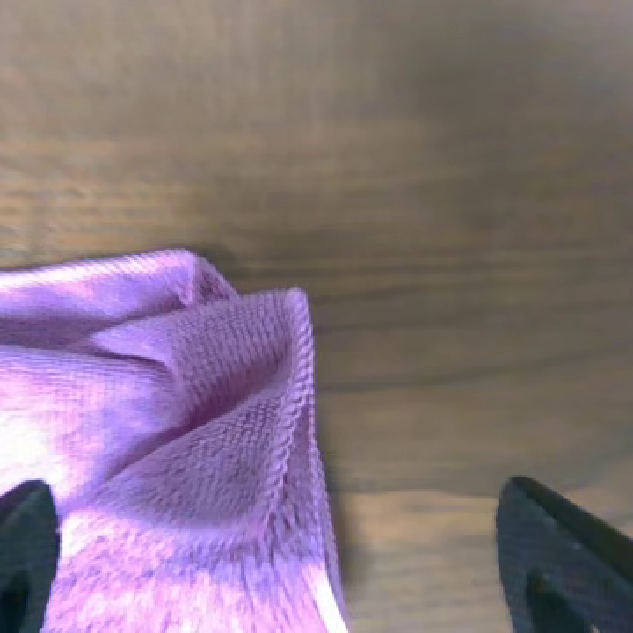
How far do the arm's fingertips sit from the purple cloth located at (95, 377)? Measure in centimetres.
7.4 centimeters
